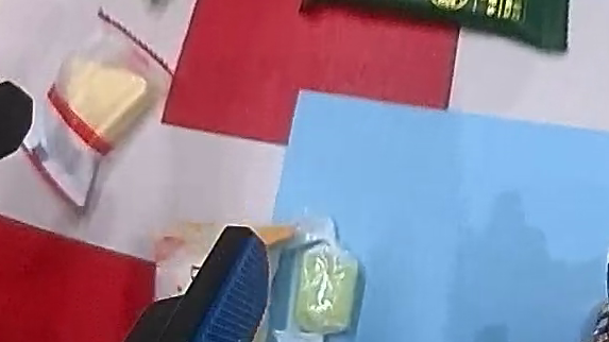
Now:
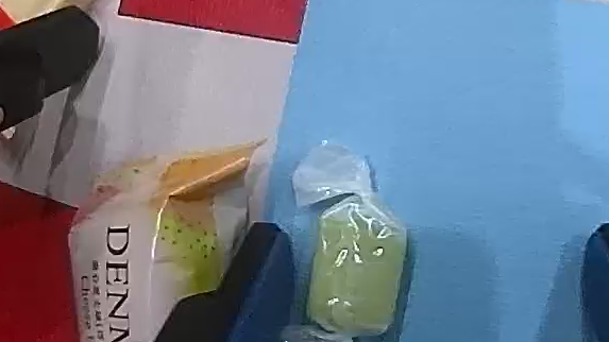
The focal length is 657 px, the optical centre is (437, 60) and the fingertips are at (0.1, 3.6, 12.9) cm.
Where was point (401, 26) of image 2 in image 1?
[354, 133]
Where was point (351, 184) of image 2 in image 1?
[322, 234]
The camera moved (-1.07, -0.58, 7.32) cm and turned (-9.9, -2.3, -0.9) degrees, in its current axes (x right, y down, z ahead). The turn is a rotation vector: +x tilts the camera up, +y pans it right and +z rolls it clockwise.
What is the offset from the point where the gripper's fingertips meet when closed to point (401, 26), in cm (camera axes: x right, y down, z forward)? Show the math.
Match in image 1: (354, 133)
Lens distortion: too large to triangulate
Estimated depth ~ 14.0 cm
Right of the camera = (x - centre x) * depth / focal length = (401 - 437) * 14.0 / 657 = -0.8 cm
Down from the camera = (y - centre y) * depth / focal length = (26 - 60) * 14.0 / 657 = -0.7 cm
From the fingertips = (right, down, depth) - fingertips = (-0.8, -0.7, 14.0) - (0.1, 3.6, 12.9) = (-0.9, -4.3, 1.1) cm
If I closed now, would that point be between the fingertips? no
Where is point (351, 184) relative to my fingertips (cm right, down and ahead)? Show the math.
Match in image 1: (322, 234)
Lens distortion: too large to triangulate
Estimated depth ~ 13.1 cm
Right of the camera = (x - centre x) * depth / focal length = (351 - 437) * 13.1 / 657 = -1.7 cm
Down from the camera = (y - centre y) * depth / focal length = (184 - 60) * 13.1 / 657 = 2.5 cm
From the fingertips = (right, down, depth) - fingertips = (-1.7, 2.5, 13.1) - (0.1, 3.6, 12.9) = (-1.8, -1.1, 0.2) cm
If I closed now, would that point be between the fingertips? maybe
